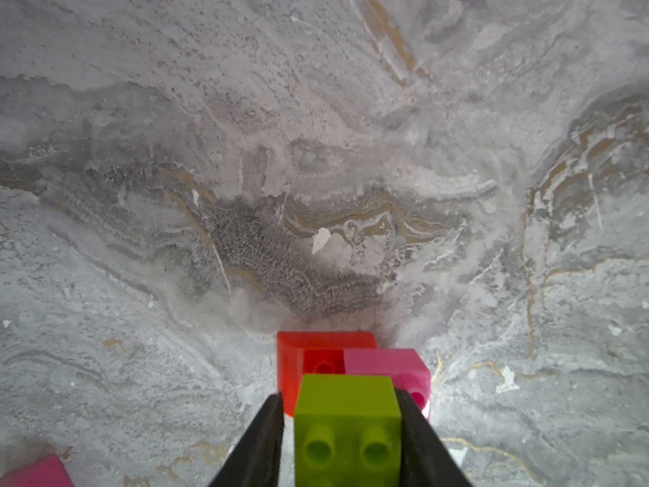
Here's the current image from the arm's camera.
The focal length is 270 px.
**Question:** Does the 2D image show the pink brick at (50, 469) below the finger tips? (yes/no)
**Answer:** Yes.

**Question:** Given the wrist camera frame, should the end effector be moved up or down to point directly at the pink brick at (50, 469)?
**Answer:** Down.

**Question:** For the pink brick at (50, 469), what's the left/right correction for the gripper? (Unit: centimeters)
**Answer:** Left: 14 cm.

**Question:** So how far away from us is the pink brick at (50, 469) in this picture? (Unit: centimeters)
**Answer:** 14 cm.

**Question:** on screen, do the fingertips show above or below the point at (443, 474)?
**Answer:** Above.

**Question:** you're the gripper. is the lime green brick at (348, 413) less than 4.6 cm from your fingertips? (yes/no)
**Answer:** Yes.

